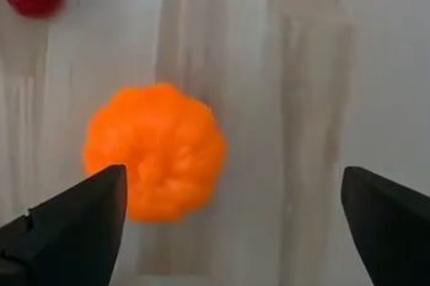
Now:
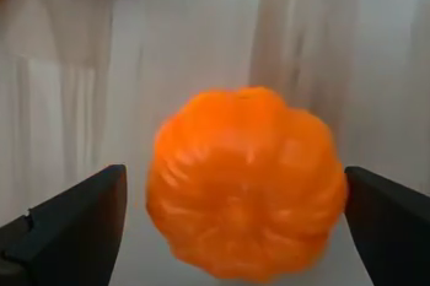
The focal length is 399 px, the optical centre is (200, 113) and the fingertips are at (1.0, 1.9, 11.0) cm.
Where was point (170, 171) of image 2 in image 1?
[104, 142]
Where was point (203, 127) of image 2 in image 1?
[124, 112]
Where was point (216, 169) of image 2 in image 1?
[137, 138]
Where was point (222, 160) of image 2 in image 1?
[141, 131]
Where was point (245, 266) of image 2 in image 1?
[159, 208]
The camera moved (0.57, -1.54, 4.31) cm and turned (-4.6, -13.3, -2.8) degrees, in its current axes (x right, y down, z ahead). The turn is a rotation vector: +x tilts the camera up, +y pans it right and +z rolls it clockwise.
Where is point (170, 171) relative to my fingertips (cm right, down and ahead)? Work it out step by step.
In image 1: (104, 142)
Lens distortion: small
With the camera's turn undone = (104, 142) rotated by (4.6, 13.3, 2.8) degrees = (198, 107)
Shift in y = 107 - 171 = -64 px
Pixels from centre = 107 - 113 = -6 px
Depth = (focal length · move down - pixels from centre · move ahead) / shift = (399 · (-1.54) - (-6) · 4.31) / (-64) = (-614.46 - (-25.86)) / (-64) = -588.6 / (-64) = 9.2 cm
Right of the camera = (x - centre x) · depth / focal length = (170 - 200) · 9.2 / 399 = -0.7 cm
Down from the camera = (y - centre y) · depth / focal length = (171 - 113) · 9.2 / 399 = 1.3 cm
Offset = (right, down, depth) - fingertips = (-0.7, 1.3, 9.2) - (1.0, 1.9, 11.0) = (-1.7, -0.6, -1.8) cm
Would closing now pinch that exact spot? maybe
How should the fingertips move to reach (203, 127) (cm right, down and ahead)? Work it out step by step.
In image 1: (124, 112)
Lens distortion: small
With the camera's turn undone = (124, 112) rotated by (4.6, 13.3, 2.8) degrees = (218, 79)
Shift in y = 79 - 127 = -48 px
Pixels from centre = 79 - 113 = -34 px
Depth = (focal length · move down - pixels from centre · move ahead) / shift = (399 · (-1.54) - (-34) · 4.31) / (-48) = (-614.46 - (-146.54)) / (-48) = -467.92 / (-48) = 9.7 cm
Right of the camera = (x - centre x) · depth / focal length = (203 - 200) · 9.7 / 399 = 0.1 cm
Down from the camera = (y - centre y) · depth / focal length = (127 - 113) · 9.7 / 399 = 0.3 cm
Offset = (right, down, depth) - fingertips = (0.1, 0.3, 9.7) - (1.0, 1.9, 11.0) = (-0.9, -1.6, -1.3) cm
Would closing now pinch that exact spot? no
